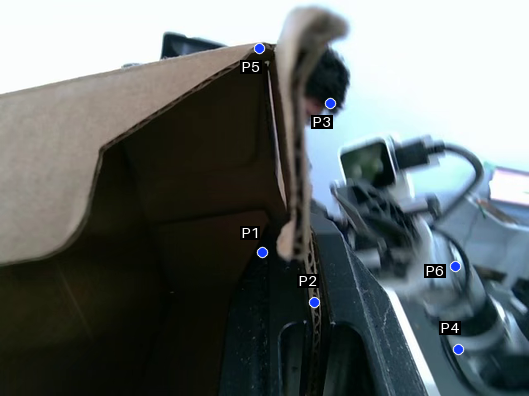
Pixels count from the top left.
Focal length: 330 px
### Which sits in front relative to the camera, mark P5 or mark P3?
mark P5

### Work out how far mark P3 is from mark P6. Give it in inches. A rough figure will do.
I get 29 inches.

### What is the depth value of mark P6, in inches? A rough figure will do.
It's 11 inches away.

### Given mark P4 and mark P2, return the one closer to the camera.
The nearer one is mark P2.

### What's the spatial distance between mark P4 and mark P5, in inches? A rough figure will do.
About 14 inches, straight-line.

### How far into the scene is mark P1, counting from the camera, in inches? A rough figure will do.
3 inches from the camera.

